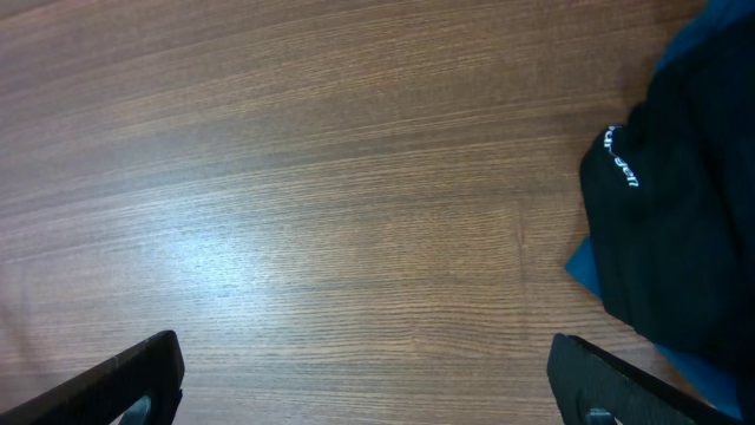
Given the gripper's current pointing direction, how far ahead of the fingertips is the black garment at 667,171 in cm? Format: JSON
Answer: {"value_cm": 13.5}
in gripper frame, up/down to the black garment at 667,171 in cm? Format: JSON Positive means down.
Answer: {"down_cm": -0.2}
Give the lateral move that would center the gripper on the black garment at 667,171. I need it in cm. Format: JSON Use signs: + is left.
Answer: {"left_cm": -16.6}
